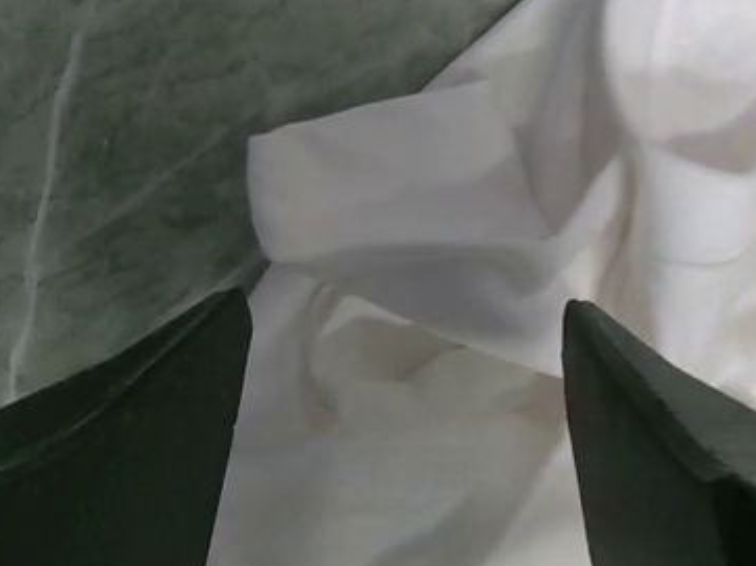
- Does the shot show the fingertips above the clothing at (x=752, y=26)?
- no
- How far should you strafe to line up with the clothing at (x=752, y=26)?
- right: 0.083 m
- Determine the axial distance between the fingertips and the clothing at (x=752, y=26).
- 0.083 m
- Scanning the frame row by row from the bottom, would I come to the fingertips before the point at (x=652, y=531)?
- no
